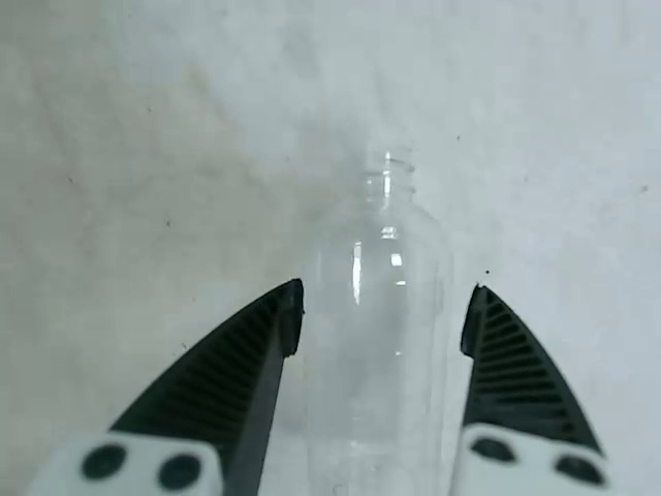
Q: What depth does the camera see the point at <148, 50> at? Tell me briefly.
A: 14.3 cm, roughly.
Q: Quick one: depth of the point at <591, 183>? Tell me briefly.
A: Somewhere near 14.9 cm.
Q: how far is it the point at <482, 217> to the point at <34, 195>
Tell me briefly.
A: Just about 14.7 cm.
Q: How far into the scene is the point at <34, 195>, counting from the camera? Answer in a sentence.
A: It's about 15.5 cm away.
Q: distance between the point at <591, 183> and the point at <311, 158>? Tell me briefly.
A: About 8.9 cm.
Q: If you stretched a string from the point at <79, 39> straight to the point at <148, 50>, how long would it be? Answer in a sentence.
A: The distance is about 2.1 cm.
